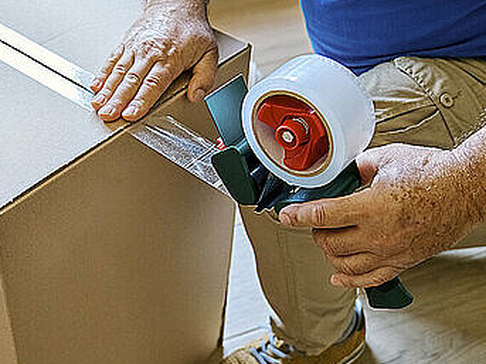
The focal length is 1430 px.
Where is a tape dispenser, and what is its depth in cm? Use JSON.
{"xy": [296, 142], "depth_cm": 138.7}
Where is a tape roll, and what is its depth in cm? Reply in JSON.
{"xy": [322, 101], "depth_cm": 135.4}
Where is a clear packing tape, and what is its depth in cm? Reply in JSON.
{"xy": [27, 57], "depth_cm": 162.6}
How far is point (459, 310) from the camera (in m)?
2.045
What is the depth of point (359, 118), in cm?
138.1
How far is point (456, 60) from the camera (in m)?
1.772
